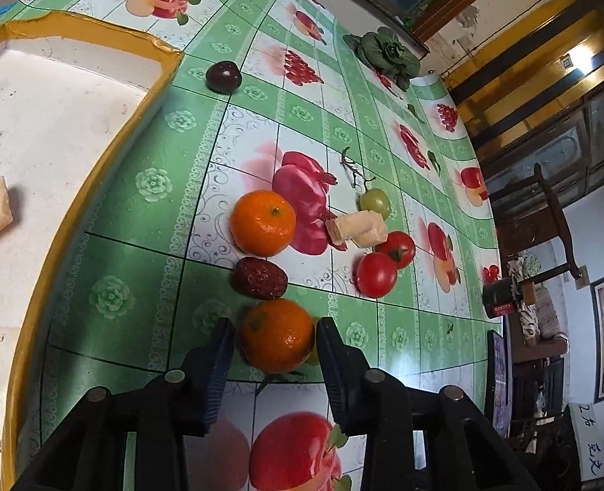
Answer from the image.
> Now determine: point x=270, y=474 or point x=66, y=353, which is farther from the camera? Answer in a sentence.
Measured from the camera, the farther of point x=270, y=474 and point x=66, y=353 is point x=270, y=474.
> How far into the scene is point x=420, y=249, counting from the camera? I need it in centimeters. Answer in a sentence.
The distance from the camera to point x=420, y=249 comes out to 27.1 centimeters.
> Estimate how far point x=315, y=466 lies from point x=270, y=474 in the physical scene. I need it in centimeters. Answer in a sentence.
A string stretched from point x=270, y=474 to point x=315, y=466 would measure 3.1 centimeters.
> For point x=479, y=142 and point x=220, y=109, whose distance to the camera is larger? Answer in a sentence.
Comparing point x=220, y=109 and point x=479, y=142, the more distant object is point x=479, y=142.
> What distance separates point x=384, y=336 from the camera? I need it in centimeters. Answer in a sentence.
The camera sees point x=384, y=336 at a depth of 19.3 centimeters.
